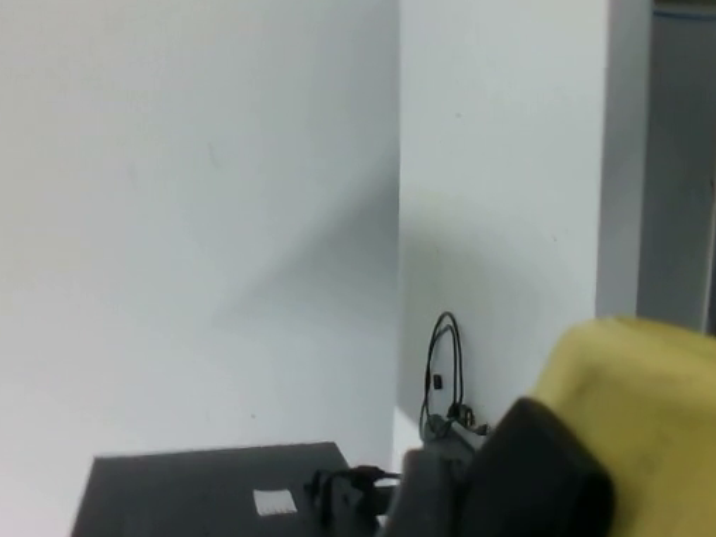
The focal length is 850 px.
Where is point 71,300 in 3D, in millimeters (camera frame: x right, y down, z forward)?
(-436, 50, 1303)

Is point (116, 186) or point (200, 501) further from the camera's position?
point (116, 186)

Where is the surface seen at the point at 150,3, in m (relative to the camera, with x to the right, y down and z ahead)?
(-0.305, -0.390, 1.269)

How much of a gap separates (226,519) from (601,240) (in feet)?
1.697

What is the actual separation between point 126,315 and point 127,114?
30.5cm

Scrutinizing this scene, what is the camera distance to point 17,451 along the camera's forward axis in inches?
51.85

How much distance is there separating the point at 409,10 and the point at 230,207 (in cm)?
40.9

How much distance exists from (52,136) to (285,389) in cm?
52.7

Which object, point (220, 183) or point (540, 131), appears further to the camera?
point (220, 183)

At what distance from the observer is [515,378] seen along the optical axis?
80.5 centimetres

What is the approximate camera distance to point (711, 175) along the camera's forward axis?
150.0cm

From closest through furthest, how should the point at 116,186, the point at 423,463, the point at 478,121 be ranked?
1. the point at 423,463
2. the point at 478,121
3. the point at 116,186

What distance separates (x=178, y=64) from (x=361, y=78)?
0.913ft

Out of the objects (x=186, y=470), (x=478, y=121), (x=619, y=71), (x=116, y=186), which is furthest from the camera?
(x=116, y=186)

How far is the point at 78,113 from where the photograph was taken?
127.0cm

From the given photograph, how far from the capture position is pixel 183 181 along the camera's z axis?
1.310 metres

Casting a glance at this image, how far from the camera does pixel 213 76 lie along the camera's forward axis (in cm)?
129.7

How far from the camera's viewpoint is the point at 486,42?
0.866m

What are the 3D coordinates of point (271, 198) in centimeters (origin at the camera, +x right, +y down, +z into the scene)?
(-13.6, -11.1, 133.6)

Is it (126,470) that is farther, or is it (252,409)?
(252,409)

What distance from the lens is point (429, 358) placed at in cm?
108.0

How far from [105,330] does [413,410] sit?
50.5 cm

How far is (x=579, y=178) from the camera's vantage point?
0.671 m
